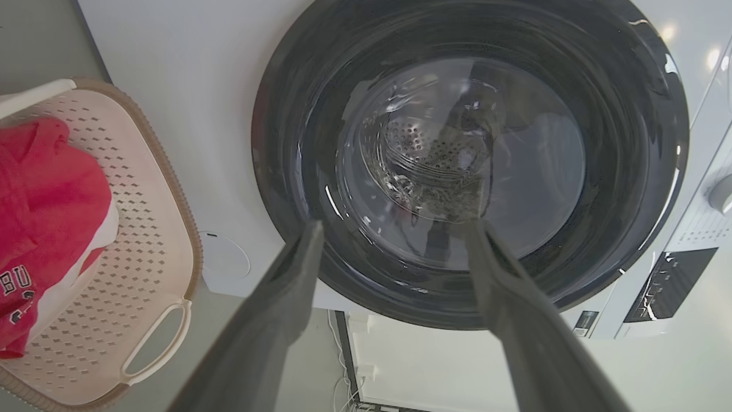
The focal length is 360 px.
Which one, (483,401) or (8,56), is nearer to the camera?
(8,56)

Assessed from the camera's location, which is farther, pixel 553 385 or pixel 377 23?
pixel 377 23

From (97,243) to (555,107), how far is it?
520 millimetres

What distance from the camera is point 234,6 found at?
0.37 m

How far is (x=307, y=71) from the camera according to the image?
0.37 m

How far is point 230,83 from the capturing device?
41.9cm

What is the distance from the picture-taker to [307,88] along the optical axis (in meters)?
0.38

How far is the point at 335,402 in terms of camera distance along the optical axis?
1.46 m

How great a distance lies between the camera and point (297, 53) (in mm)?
356

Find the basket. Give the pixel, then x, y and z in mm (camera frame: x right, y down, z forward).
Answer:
[148, 217], at (-257, 13, 445)

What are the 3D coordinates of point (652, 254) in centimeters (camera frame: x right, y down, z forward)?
(37.3, 6.4, 43.5)

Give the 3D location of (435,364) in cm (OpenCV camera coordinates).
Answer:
(27.9, 63.1, 145.3)

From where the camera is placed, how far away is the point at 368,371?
1.57 m

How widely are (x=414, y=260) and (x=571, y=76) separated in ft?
1.03

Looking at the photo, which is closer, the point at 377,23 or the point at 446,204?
the point at 377,23

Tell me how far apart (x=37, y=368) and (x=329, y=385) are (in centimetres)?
114.2

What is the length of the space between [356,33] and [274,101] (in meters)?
0.12

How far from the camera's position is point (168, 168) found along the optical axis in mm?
403
